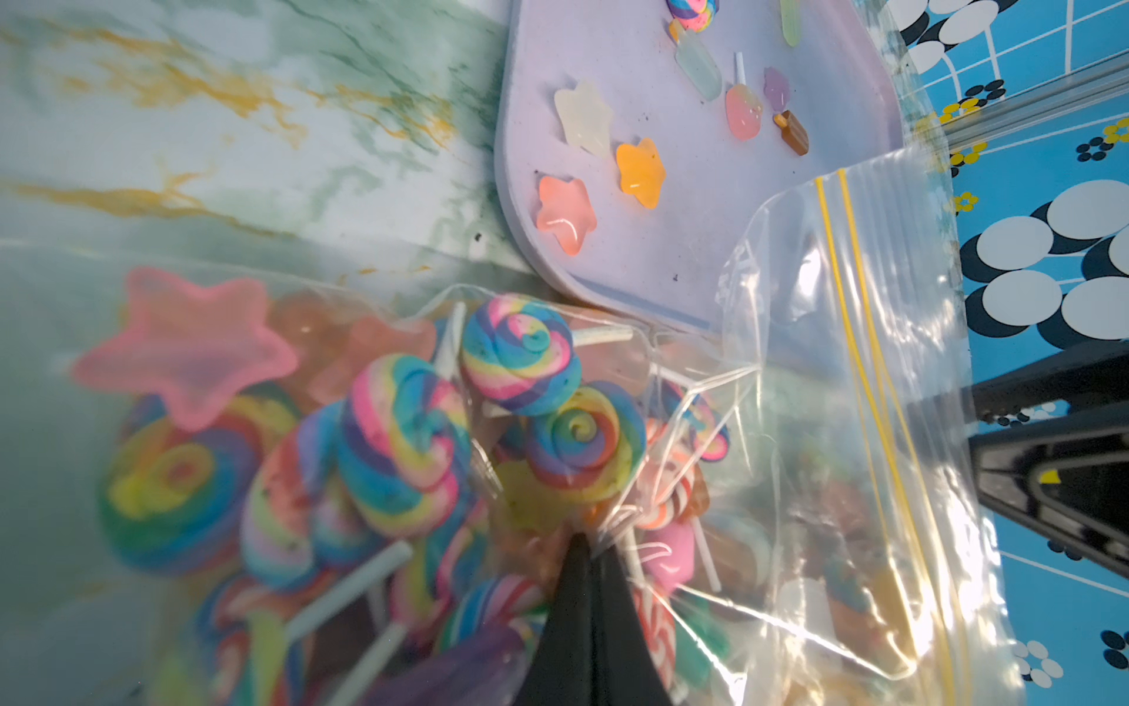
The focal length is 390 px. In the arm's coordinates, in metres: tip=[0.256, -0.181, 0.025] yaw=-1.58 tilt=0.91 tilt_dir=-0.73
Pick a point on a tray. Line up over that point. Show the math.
Tray: pixel (671, 245)
Spot straight below the gripper: (547, 539)
Error right in the picture ≈ 0.053 m
Error up in the picture ≈ 0.089 m
Picture right, in the arm's axes = (cos(yaw), sin(yaw)) = (cos(-1.58), sin(-1.58)) = (-0.009, -1.000)
Picture up, in the arm's axes = (-sin(yaw), cos(yaw)) = (1.000, -0.009)
Move = error right × picture right + error up × picture up = 0.053 × (-0.009, -1.000) + 0.089 × (1.000, -0.009) = (0.089, -0.054) m
Target = tip + move = (0.256, -0.181) + (0.089, -0.054) = (0.345, -0.235) m
Distance to move = √(0.089² + (-0.054)²) = 0.104 m
Lined up to begin with (within 0.02 m)? 0.104 ≥ 0.02, so no
